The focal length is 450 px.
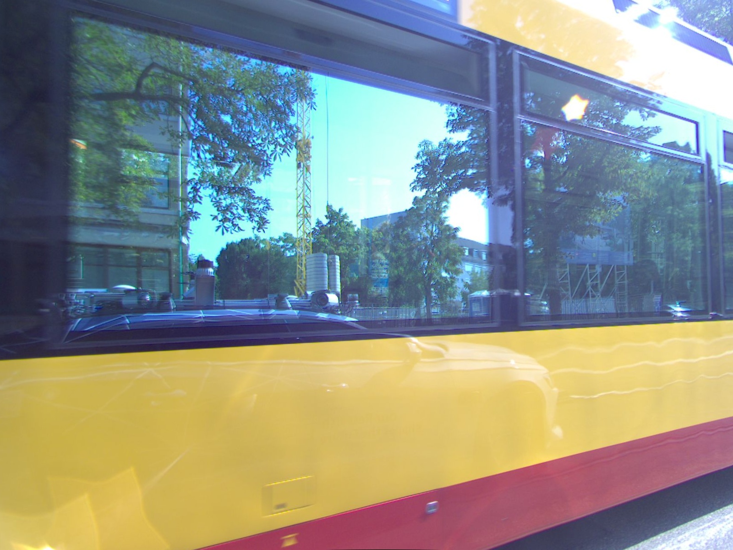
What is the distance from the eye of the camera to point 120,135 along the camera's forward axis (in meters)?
3.60

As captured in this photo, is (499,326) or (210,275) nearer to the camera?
(499,326)

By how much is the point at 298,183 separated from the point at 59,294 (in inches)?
32.6

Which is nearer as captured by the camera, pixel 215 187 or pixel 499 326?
pixel 499 326

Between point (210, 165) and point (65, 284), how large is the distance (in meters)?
2.63

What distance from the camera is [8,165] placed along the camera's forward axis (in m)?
1.32

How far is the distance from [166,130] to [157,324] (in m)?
1.46

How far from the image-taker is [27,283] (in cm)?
129

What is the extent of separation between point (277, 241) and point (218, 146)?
107 inches

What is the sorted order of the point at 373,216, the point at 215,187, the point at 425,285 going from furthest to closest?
the point at 373,216 > the point at 215,187 > the point at 425,285

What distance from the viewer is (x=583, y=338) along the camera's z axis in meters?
2.28

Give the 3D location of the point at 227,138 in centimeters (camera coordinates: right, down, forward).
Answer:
(-115, -108, 380)

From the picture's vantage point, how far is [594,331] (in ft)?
7.63

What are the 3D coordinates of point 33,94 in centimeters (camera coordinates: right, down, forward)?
(-92, -48, 129)

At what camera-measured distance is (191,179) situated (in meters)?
3.86

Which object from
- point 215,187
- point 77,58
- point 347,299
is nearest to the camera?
point 77,58

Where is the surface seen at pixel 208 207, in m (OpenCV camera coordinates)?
(-1.34, -0.55, 3.92)

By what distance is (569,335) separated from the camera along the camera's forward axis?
2246mm

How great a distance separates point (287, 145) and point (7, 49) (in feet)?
2.70

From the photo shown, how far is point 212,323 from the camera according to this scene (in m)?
3.97

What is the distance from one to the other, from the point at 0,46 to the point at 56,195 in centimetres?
41

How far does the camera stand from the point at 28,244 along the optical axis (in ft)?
4.56

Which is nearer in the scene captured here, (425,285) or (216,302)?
(425,285)
